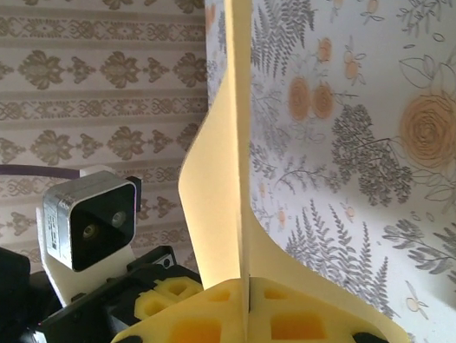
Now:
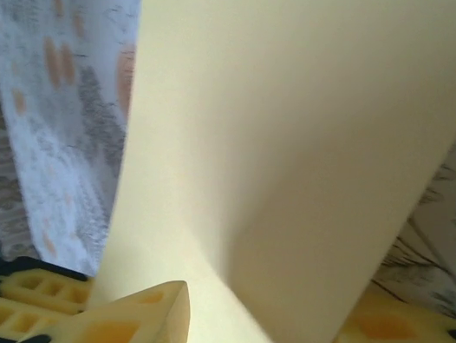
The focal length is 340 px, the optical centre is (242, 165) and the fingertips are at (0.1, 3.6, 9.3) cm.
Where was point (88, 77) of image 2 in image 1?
[354, 114]
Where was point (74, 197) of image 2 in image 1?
[296, 217]
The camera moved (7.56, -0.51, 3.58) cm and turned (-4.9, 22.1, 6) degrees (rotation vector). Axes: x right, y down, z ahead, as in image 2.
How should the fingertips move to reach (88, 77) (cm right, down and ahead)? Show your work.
In image 1: (354, 114)
Lens distortion: small
Corrected for the turn = (354, 114) rotated by (4.9, -22.1, -6) degrees = (213, 82)
Shift in x = 213 − 88 = 125 px
Pixels from centre = 213 − 242 = -29 px
Depth = (focal length × move right − pixels from centre × move ahead) / shift = (340 × 7.56 − (-29) × 3.58) / 125 = (2570.4 − (-103.82)) / 125 = 2674.22 / 125 = 21.4 cm
Right of the camera = (x − centre x) × depth / focal length = (88 − 242) × 21.4 / 340 = -9.7 cm
Down from the camera = (y − centre y) × depth / focal length = (77 − 165) × 21.4 / 340 = -5.5 cm
Offset = (right, down, depth) − fingertips = (-9.7, -5.5, 21.4) − (0.1, 3.6, 9.3) = (-9.8, -9.1, 12.1) cm
Between the fingers? no
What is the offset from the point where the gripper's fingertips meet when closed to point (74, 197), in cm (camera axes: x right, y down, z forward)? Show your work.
In image 1: (296, 217)
Lens distortion: small
Corrected for the turn = (296, 217) rotated by (4.9, -22.1, -6) degrees = (167, 189)
Shift in x = 167 − 74 = 93 px
Pixels from centre = 167 − 242 = -75 px
Depth = (focal length × move right − pixels from centre × move ahead) / shift = (340 × 7.56 − (-75) × 3.58) / 93 = (2570.4 − (-268.5)) / 93 = 2838.9 / 93 = 30.5 cm
Right of the camera = (x − centre x) × depth / focal length = (74 − 242) × 30.5 / 340 = -15.1 cm
Down from the camera = (y − centre y) × depth / focal length = (197 − 165) × 30.5 / 340 = 2.9 cm
Offset = (right, down, depth) − fingertips = (-15.1, 2.9, 30.5) − (0.1, 3.6, 9.3) = (-15.2, -0.7, 21.2) cm
Between the fingers? no
